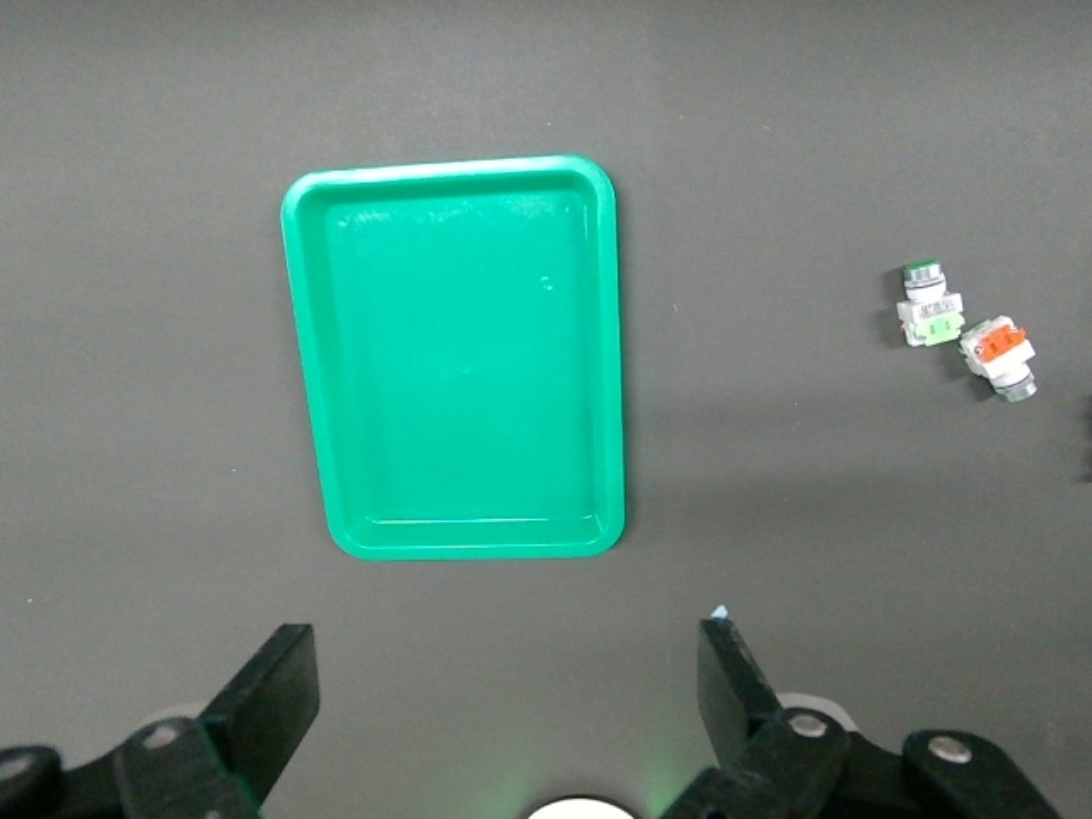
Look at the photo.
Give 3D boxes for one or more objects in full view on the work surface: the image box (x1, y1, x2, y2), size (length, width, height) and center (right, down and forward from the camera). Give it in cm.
1. small white plastic connector: [961, 316, 1037, 403], [6.8, 4.1, 3.4], [35.7, -4.0, 51.6] cm
2. small white plastic connector: [896, 259, 964, 346], [6.3, 4.3, 2.7], [29.7, -8.4, 51.4] cm
3. green plastic tray: [282, 155, 624, 560], [32.6, 26.3, 2.9], [-7.1, -3.2, 55.7] cm

